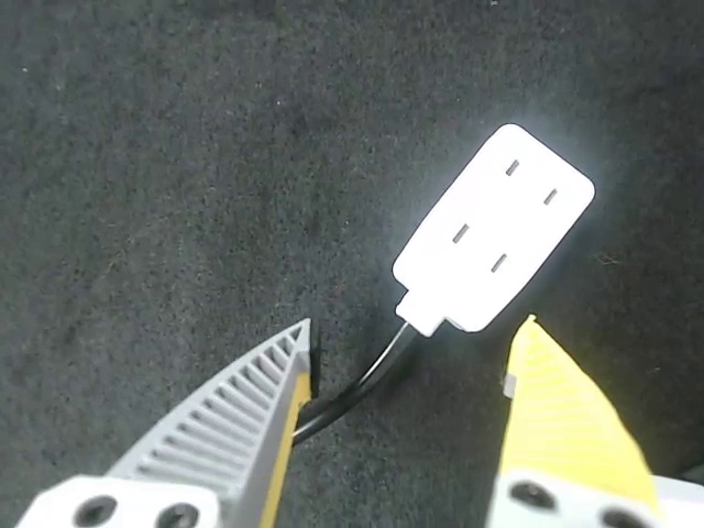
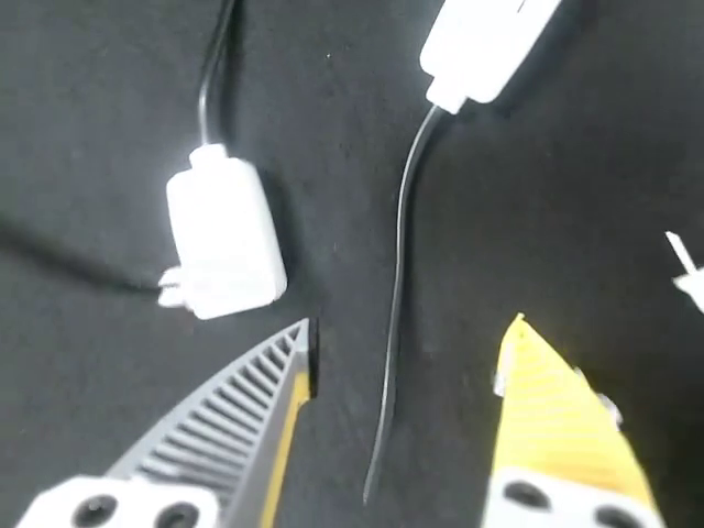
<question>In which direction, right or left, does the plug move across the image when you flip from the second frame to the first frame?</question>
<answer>Right</answer>
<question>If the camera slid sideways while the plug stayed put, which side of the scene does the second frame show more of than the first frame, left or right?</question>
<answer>Right</answer>
